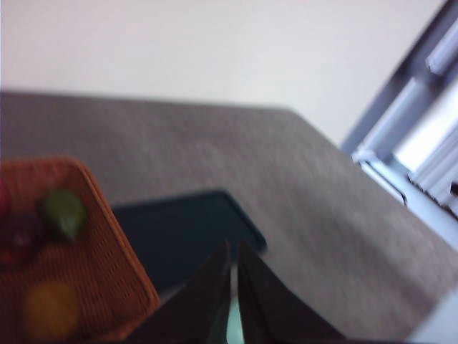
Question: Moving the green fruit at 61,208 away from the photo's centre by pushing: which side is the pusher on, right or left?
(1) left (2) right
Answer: (2) right

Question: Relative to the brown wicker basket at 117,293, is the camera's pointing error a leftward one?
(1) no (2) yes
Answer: (1) no

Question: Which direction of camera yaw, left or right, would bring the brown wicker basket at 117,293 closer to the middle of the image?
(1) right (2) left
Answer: (2) left

